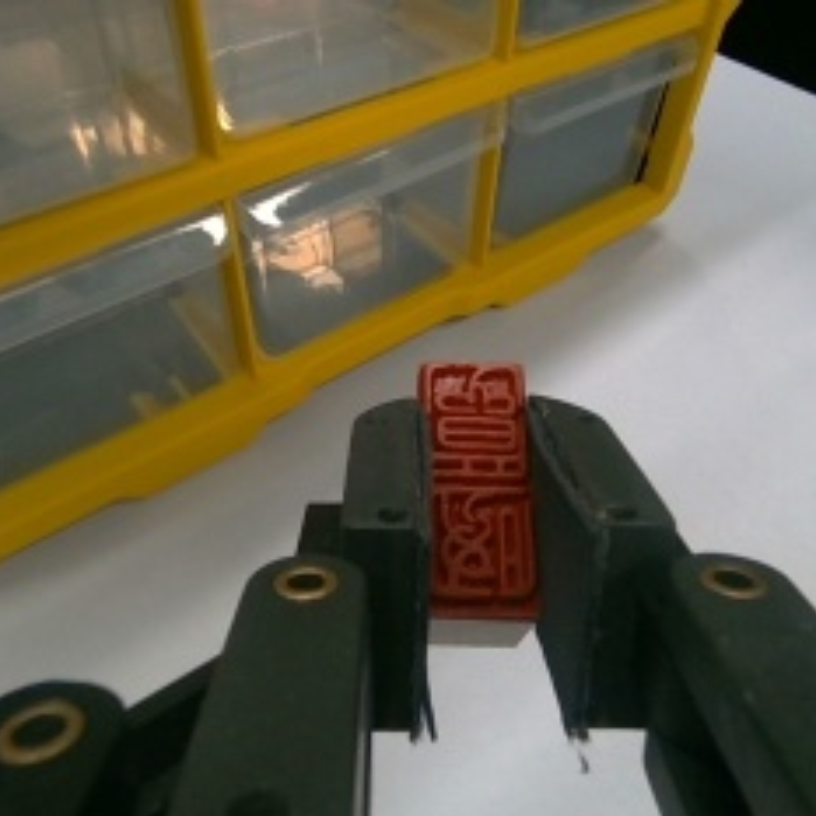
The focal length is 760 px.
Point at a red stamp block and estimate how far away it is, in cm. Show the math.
Pixel: (471, 393)
Edge pixels: (473, 367), (486, 618)
Apparent size = sqrt((486 - 473)^2 + (618 - 367)^2) = 251 px
True size: about 3.1 cm
Depth = focal length * true size / apparent size = 760 * 3.1 / 251 = 9.4 cm
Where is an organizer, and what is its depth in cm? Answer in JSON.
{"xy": [43, 225], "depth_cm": 20.8}
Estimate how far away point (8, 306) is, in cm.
21.1
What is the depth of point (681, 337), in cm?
36.1
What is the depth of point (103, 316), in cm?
24.6
